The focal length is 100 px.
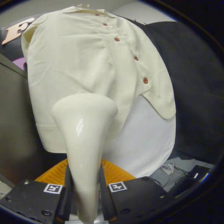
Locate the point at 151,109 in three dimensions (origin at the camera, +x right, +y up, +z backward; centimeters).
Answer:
(11.2, 0.8, -26.9)

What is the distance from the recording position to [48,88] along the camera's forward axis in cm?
15.3

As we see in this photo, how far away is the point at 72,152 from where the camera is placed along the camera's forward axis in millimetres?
100

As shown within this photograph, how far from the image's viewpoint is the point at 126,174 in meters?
0.092

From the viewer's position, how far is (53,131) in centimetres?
15.5

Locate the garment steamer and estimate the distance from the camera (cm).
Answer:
(83, 130), 10.6 cm

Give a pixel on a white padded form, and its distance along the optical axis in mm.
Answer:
(148,136), 258 mm

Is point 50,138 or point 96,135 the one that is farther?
point 50,138

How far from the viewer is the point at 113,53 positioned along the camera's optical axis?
0.716 feet

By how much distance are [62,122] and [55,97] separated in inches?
2.97

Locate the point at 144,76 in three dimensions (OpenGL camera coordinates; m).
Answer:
(0.092, 0.108, -0.250)

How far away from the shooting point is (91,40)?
19.1 cm

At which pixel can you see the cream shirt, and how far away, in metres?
(77, 61), 0.177 metres

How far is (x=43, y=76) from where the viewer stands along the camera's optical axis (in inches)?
5.78

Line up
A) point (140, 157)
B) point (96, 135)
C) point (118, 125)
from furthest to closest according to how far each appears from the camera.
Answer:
point (140, 157) > point (118, 125) > point (96, 135)

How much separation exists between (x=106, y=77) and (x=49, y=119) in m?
0.151

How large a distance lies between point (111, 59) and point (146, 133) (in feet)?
0.741

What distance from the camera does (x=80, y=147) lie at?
100mm

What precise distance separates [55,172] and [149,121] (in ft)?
0.801

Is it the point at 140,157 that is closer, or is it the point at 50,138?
the point at 50,138
